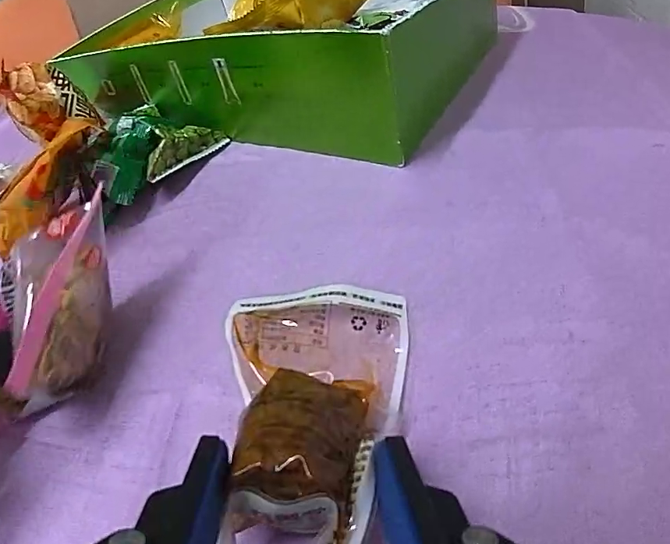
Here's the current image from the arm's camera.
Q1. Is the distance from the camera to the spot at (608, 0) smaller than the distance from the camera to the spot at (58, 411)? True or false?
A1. false

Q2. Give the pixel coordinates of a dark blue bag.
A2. This photo doesn't show any dark blue bag.

